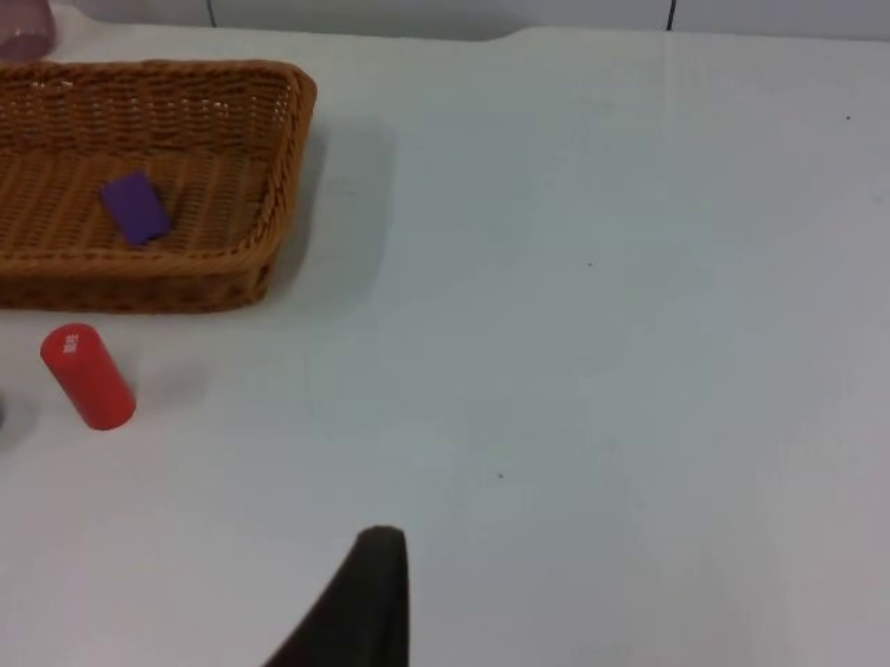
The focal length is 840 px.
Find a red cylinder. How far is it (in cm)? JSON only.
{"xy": [75, 355], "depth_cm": 42.7}
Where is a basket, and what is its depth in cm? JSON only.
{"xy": [214, 131], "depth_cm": 60.7}
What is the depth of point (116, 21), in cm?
78.7
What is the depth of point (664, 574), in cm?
39.8
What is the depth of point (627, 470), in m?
0.436
